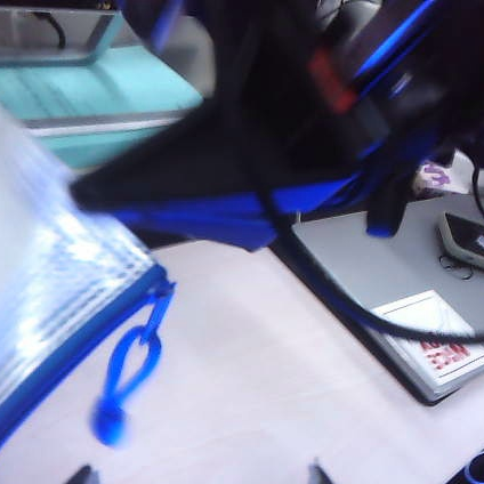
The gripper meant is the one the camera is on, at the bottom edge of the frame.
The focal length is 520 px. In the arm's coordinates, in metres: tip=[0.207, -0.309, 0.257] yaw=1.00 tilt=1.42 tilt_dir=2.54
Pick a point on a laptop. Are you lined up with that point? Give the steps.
Laptop: at (412, 320)
Where the gripper would land if lowered vertically: below the picture
Offset right in the picture ≈ 0.211 m
Offset up in the picture ≈ 0.315 m
Picture right, in the arm's axes = (cos(yaw), sin(yaw)) = (cos(1.00), sin(1.00)) = (0.540, 0.841)
Picture up, in the arm's axes = (-sin(yaw), cos(yaw)) = (-0.841, 0.540)
Move = offset right * picture right + offset up * picture up = 0.211 * (0.540, 0.841) + 0.315 * (-0.841, 0.540) = (-0.151, 0.348) m
Target = tip + move = (0.207, -0.309) + (-0.151, 0.348) = (0.056, 0.039) m
Distance to move = sqrt((-0.151)^2 + 0.348^2) = 0.379 m
Lined up (within 0.02 m)? 0.379 >= 0.02, so no
